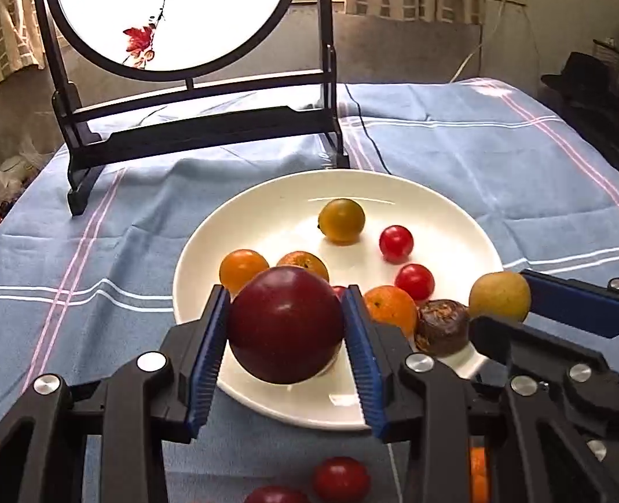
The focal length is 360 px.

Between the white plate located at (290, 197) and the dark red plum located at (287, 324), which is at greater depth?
white plate

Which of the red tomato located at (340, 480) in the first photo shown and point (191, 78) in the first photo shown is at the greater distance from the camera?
point (191, 78) in the first photo shown

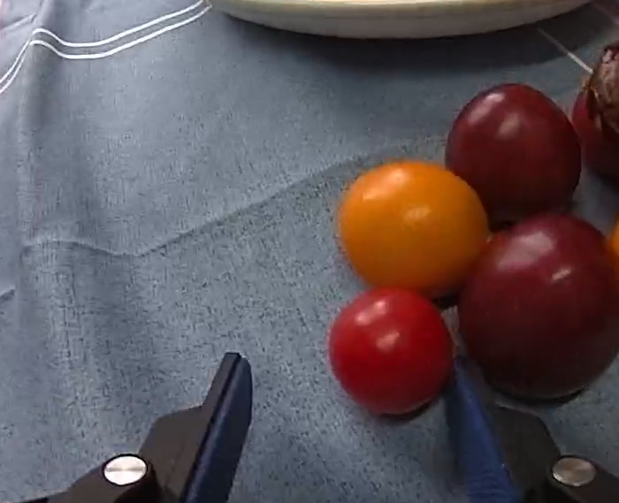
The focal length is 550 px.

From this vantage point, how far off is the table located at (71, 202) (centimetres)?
17.2

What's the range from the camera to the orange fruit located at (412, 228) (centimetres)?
12.1

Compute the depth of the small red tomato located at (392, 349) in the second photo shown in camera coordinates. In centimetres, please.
10.6

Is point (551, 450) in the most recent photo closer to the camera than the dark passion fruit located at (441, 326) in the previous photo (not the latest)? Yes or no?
Yes

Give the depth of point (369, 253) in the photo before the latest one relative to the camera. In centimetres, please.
31.2

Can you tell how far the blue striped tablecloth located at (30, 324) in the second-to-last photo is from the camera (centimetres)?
24.8

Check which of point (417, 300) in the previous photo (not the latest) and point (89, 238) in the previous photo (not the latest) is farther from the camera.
point (89, 238) in the previous photo (not the latest)

